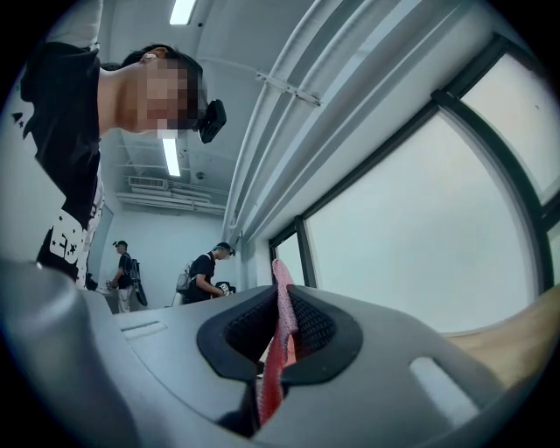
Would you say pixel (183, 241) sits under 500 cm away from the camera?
yes

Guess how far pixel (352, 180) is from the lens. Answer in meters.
Depth: 0.96 m.

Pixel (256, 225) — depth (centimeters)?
I'd estimate 196 cm.

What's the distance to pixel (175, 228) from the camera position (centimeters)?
Looks like 244 cm.

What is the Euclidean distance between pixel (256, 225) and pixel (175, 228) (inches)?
That's roughly 79 in.

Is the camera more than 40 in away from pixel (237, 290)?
yes

